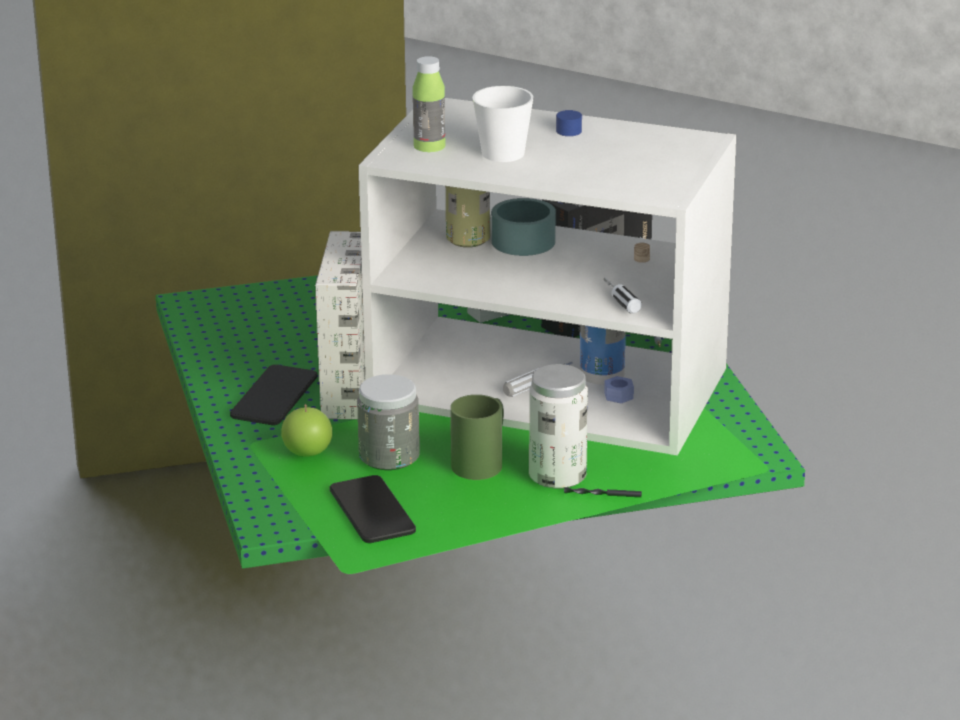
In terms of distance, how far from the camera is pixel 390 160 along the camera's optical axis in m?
3.439

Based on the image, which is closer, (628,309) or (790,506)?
(628,309)

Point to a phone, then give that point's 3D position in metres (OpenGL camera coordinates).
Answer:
(372, 509), at (-0.141, -0.196, -3.328)

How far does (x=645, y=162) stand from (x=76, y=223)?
159.3cm

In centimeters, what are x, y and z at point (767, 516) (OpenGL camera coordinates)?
(54.4, -29.6, -480.4)

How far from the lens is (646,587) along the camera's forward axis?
4592 mm

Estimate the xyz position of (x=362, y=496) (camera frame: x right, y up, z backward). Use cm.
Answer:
(-15.5, -18.1, -335.7)

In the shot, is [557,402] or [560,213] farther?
[560,213]

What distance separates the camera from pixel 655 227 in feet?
19.481

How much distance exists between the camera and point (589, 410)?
3.550 metres

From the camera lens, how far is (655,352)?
3.701 m

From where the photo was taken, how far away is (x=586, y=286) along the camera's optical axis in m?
3.495

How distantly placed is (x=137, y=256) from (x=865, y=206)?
2.023 meters

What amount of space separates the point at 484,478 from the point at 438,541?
0.167 m

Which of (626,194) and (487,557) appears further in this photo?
(487,557)

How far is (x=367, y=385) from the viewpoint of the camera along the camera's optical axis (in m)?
3.416

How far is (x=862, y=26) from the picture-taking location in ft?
20.743

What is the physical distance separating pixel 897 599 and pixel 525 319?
1.112 m
